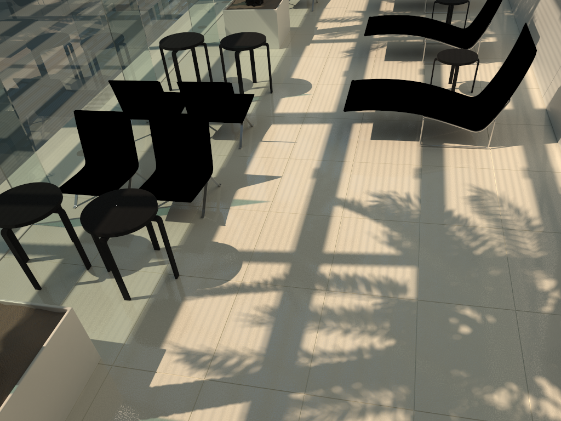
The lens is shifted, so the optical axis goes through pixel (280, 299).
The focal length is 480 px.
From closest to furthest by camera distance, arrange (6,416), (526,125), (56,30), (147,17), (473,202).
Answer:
(6,416), (473,202), (56,30), (526,125), (147,17)

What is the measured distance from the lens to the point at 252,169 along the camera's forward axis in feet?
19.7

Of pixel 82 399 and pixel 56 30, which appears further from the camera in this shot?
pixel 56 30

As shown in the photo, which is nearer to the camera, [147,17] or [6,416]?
[6,416]

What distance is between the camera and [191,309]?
440 centimetres

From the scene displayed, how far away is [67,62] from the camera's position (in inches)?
228

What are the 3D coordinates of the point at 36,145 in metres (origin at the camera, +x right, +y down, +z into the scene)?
(-2.77, -1.75, 5.43)

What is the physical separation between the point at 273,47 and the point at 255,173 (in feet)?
13.8

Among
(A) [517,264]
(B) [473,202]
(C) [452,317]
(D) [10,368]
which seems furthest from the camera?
(B) [473,202]

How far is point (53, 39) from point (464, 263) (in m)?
5.21

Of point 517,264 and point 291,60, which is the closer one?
point 517,264

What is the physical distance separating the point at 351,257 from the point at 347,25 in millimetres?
6860

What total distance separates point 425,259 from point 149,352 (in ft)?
8.93

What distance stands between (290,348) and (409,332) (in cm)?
101

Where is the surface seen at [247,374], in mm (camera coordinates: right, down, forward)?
(-263, 603, 3858)

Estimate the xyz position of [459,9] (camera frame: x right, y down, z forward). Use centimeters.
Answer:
(360, -582, 960)

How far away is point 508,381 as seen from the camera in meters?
3.65

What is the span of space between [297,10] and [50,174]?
7.28 m

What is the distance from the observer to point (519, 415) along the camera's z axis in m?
3.45

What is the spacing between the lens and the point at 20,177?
501 cm

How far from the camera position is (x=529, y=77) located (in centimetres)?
726

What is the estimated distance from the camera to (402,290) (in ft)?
14.4

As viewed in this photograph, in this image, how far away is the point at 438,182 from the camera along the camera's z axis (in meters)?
5.52
